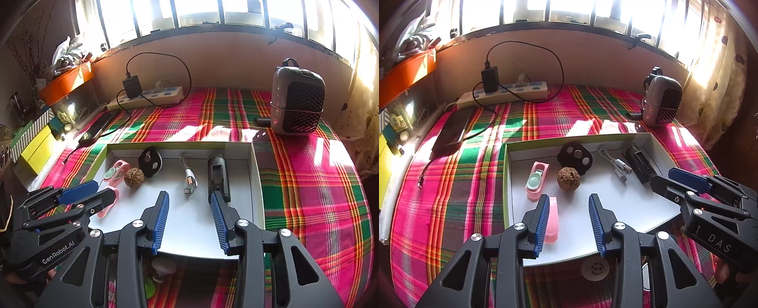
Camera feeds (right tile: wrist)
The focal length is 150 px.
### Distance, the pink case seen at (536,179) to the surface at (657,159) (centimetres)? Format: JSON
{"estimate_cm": 20.0}

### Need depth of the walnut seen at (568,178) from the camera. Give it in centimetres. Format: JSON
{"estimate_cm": 16.4}

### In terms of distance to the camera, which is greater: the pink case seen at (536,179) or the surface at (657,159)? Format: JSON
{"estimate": "surface at (657,159)"}

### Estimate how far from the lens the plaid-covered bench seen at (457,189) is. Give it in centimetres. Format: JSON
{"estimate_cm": 16.0}

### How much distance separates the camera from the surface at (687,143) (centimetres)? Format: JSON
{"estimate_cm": 29.8}

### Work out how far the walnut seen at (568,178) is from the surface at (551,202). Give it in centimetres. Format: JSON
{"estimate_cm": 3.3}

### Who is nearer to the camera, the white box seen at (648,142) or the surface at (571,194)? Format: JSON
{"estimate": "surface at (571,194)"}

